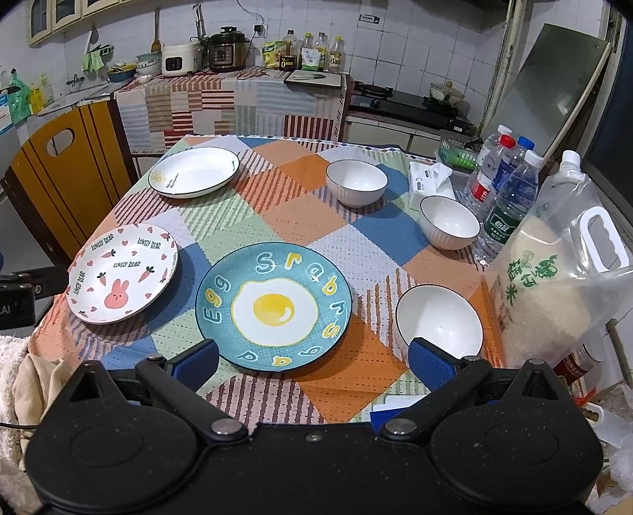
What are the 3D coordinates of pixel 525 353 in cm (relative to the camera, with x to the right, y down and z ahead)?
(28.2, 10.4, 30.7)

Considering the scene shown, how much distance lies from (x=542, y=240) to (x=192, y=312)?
0.488m

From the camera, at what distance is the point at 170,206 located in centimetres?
52.1

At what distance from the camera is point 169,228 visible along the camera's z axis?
1.575 feet

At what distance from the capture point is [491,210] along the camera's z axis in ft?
1.416

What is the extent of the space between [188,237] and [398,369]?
0.388m

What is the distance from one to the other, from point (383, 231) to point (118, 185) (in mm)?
730

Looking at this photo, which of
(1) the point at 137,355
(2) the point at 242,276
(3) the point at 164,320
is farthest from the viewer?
(2) the point at 242,276

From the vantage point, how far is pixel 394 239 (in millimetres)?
506

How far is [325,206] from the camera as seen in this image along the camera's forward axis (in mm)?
551

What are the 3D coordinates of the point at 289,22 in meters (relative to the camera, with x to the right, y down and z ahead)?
(-0.132, -1.476, 1.252)

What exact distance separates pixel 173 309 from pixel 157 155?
1.560m

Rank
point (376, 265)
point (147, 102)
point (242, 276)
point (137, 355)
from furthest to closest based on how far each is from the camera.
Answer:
point (147, 102) > point (376, 265) > point (242, 276) > point (137, 355)

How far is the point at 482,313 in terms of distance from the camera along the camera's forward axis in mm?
412

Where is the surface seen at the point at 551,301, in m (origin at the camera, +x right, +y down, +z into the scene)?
(0.292, 0.032, 0.273)

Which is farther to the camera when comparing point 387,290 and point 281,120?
point 281,120

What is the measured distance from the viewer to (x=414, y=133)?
134.7 cm

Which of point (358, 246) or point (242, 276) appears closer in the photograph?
point (242, 276)

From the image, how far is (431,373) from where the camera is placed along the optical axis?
107mm

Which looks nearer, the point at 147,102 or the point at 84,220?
the point at 84,220

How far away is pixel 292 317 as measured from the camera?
0.378m

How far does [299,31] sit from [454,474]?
1930mm

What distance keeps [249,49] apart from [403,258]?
166.9cm
